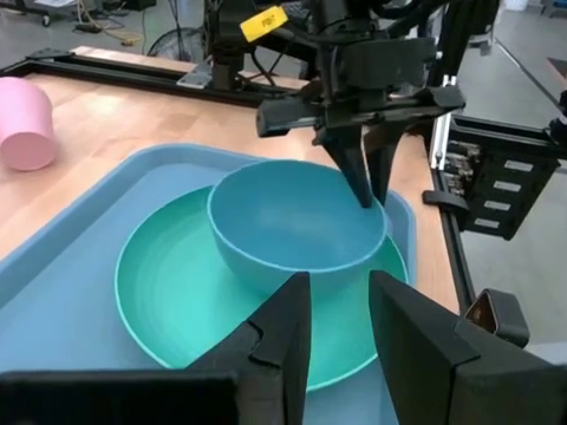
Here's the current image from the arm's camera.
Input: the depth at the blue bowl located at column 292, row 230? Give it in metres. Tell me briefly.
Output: Roughly 0.396 meters from the viewpoint.
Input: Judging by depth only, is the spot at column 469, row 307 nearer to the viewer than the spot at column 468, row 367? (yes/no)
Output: no
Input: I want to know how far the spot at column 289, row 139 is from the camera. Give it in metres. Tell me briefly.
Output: Roughly 0.610 meters.
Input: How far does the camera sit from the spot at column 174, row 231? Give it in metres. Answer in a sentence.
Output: The camera is 0.389 meters from the spot at column 174, row 231.
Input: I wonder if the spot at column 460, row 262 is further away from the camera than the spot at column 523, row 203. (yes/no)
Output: no
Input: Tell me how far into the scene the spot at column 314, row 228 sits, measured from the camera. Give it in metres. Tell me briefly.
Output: Somewhere near 0.391 meters.
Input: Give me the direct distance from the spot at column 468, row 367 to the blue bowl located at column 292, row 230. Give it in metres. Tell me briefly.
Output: 0.341 meters or so.
